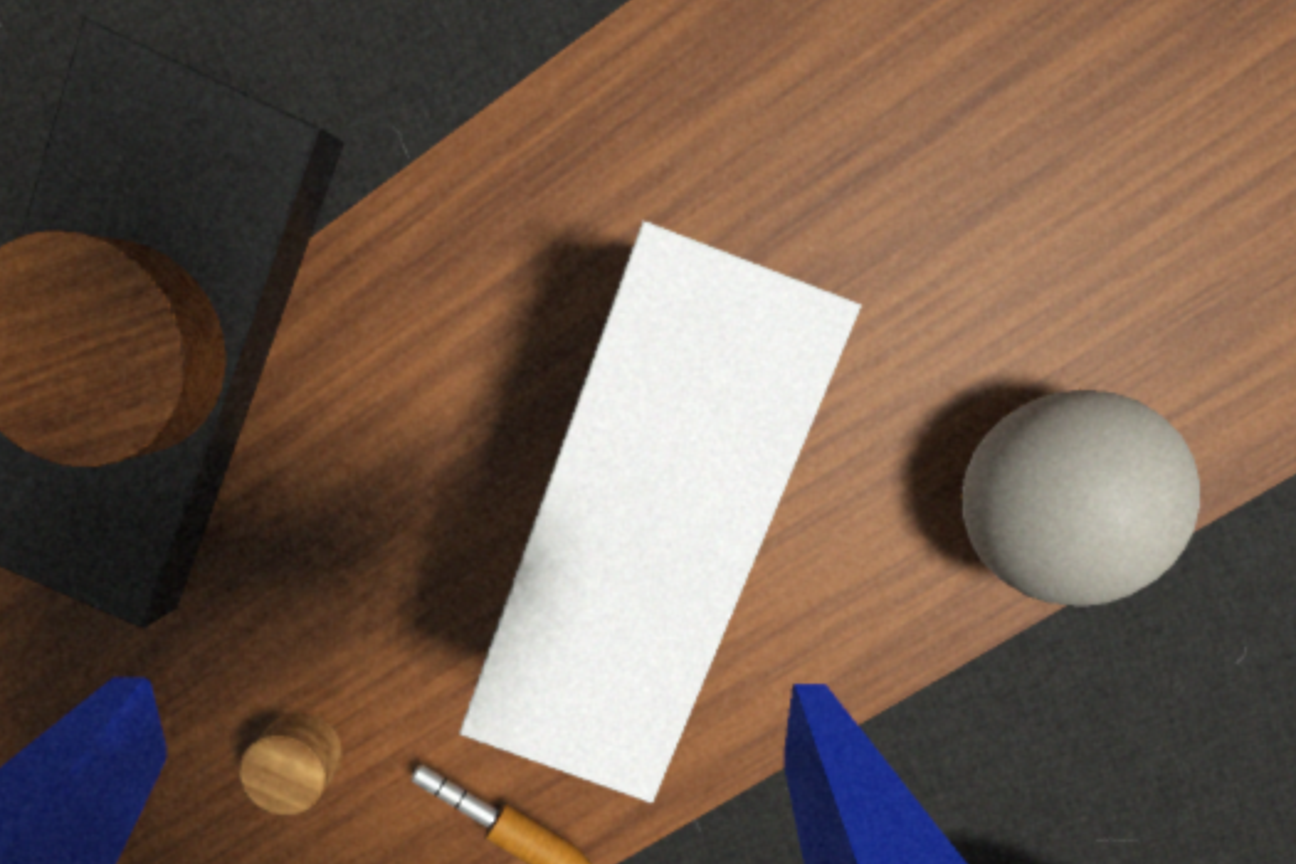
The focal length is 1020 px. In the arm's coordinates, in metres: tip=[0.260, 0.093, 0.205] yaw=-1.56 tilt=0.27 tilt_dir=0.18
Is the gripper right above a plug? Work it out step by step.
Plug: at (512, 830)
Where the gripper would land: (550, 538)
Gap right in the picture ~ -0.017 m
Gap up in the picture ~ -0.107 m
Picture right, in the arm's axes = (cos(yaw), sin(yaw)) = (cos(-1.56), sin(-1.56)) = (0.011, -1.000)
Picture up, in the arm's axes = (-sin(yaw), cos(yaw)) = (1.000, 0.011)
Move = gap right * picture right + gap up * picture up = -0.017 * (0.011, -1.000) + (-0.107) * (1.000, 0.011) = (-0.107, 0.016) m
Target = tip + move = (0.260, 0.093) + (-0.107, 0.016) = (0.153, 0.109) m
Length of the move = sqrt((-0.107)**2 + 0.016**2) = 0.108 m
Lined up (within 0.02 m)? 0.108 >= 0.02, so no
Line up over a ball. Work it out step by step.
Ball: at (1082, 497)
Where the gripper would land: (550, 538)
Gap right in the picture ~ 0.125 m
Gap up in the picture ~ 0.009 m
Picture right, in the arm's axes = (cos(yaw), sin(yaw)) = (cos(-1.56), sin(-1.56)) = (0.011, -1.000)
Picture up, in the arm's axes = (-sin(yaw), cos(yaw)) = (1.000, 0.011)
Move = gap right * picture right + gap up * picture up = 0.125 * (0.011, -1.000) + 0.009 * (1.000, 0.011) = (0.010, -0.125) m
Target = tip + move = (0.260, 0.093) + (0.010, -0.125) = (0.270, -0.032) m
Length of the move = sqrt(0.010**2 + (-0.125)**2) = 0.125 m
Lined up to begin with (within 0.02 m)? 0.125 >= 0.02, so no
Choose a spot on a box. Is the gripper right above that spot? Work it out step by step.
Box: at (230, 235)
Where the gripper would land: (550, 538)
Gap right in the picture ~ -0.088 m
Gap up in the picture ~ 0.068 m
Picture right, in the arm's axes = (cos(yaw), sin(yaw)) = (cos(-1.56), sin(-1.56)) = (0.011, -1.000)
Picture up, in the arm's axes = (-sin(yaw), cos(yaw)) = (1.000, 0.011)
Move = gap right * picture right + gap up * picture up = -0.088 * (0.011, -1.000) + 0.068 * (1.000, 0.011) = (0.067, 0.089) m
Target = tip + move = (0.260, 0.093) + (0.067, 0.089) = (0.327, 0.182) m
Length of the move = sqrt(0.067**2 + 0.089**2) = 0.111 m
Lined up (within 0.02 m)? 0.111 >= 0.02, so no
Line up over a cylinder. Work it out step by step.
Cylinder: at (290, 764)
Where the gripper would land: (550, 538)
Gap right in the picture ~ -0.084 m
Gap up in the picture ~ -0.082 m
Picture right, in the arm's axes = (cos(yaw), sin(yaw)) = (cos(-1.56), sin(-1.56)) = (0.011, -1.000)
Picture up, in the arm's axes = (-sin(yaw), cos(yaw)) = (1.000, 0.011)
Move = gap right * picture right + gap up * picture up = -0.084 * (0.011, -1.000) + (-0.082) * (1.000, 0.011) = (-0.083, 0.083) m
Target = tip + move = (0.260, 0.093) + (-0.083, 0.083) = (0.177, 0.176) m
Length of the move = sqrt((-0.083)**2 + 0.083**2) = 0.117 m
Lined up to begin with (within 0.02 m)? 0.117 >= 0.02, so no
